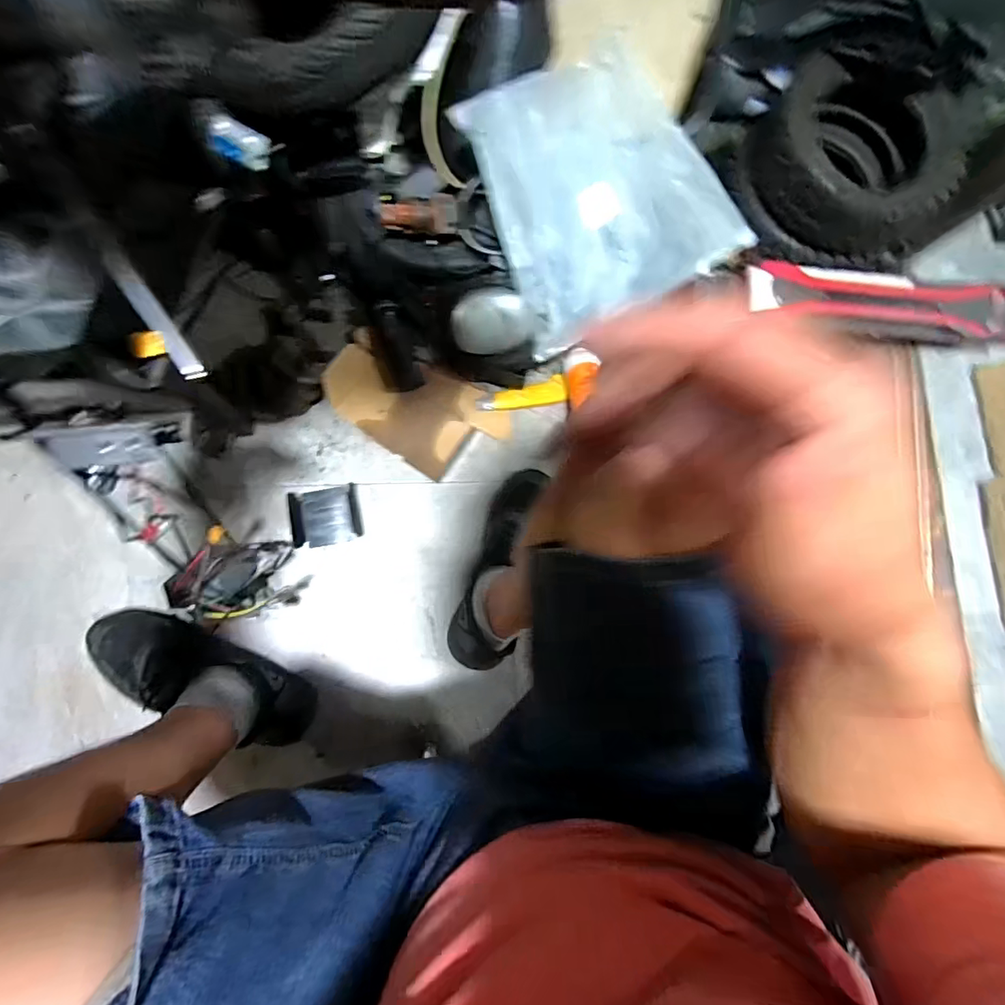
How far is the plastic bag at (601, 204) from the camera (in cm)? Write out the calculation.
Endpoints: (524, 76), (648, 302)
Real size ≈ 33.1 cm
Size in pixels = √((648 − 524)² + (302 − 76)²) = 258 px
Focal length ≈ 510 px
Distance from the camera = focal length × real size / size in pixels = 510 × 33.1 / 258 = 65.4 cm
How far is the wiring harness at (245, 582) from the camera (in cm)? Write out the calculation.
Endpoints: (171, 607), (309, 575)
Real size ≈ 17.9 cm
Size in pixels = √((309 − 171)² + (607 − 575)²) = 142 px
Distance from the camera = focal length × real size / size in pixels = 510 × 17.9 / 142 = 64.3 cm
